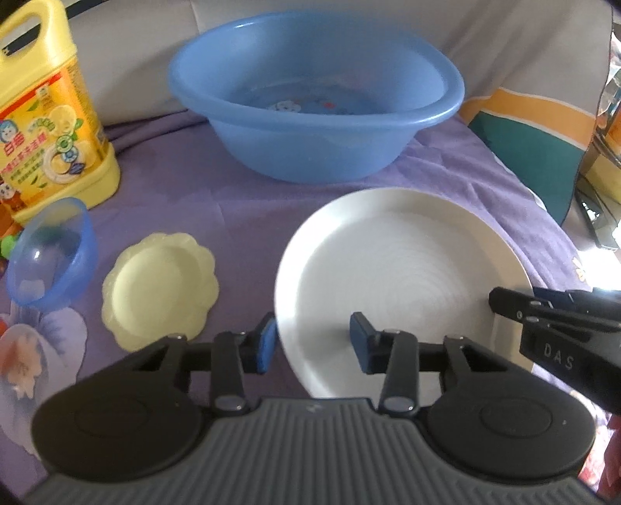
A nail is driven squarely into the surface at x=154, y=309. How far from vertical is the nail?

Around 2 deg

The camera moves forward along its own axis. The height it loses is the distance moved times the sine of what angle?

Around 58 deg

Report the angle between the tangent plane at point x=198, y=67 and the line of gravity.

Around 21 deg

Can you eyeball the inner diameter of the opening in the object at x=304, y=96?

Around 24.7 centimetres

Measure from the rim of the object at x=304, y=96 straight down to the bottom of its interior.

Around 9.6 centimetres

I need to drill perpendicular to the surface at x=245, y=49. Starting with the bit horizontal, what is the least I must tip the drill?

Around 14 deg

